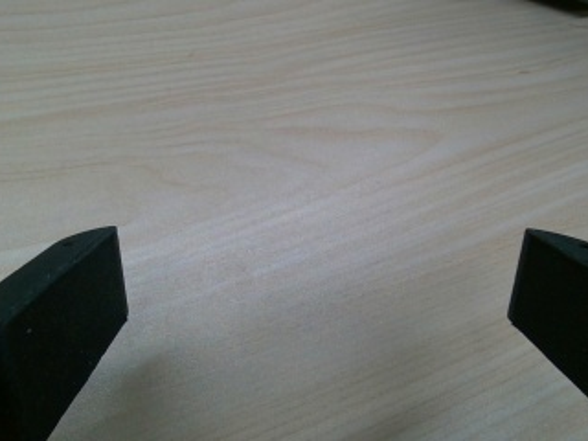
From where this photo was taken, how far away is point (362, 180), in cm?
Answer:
The depth is 20.1 centimeters.
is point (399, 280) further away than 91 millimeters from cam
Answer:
yes
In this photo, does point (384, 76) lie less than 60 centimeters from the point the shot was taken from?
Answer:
yes
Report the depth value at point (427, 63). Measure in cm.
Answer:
I'd say 27.9 centimeters.
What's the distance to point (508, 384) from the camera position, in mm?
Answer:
146 millimeters, roughly.
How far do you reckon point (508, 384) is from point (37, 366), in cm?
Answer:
Estimated: 15.0 centimeters.
